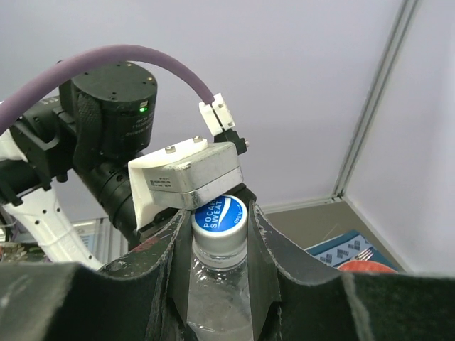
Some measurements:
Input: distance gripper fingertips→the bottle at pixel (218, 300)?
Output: 5.7 centimetres
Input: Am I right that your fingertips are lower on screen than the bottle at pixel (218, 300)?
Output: no
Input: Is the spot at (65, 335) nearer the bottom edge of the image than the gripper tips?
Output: yes
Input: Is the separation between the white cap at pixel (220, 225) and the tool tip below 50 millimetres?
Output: yes
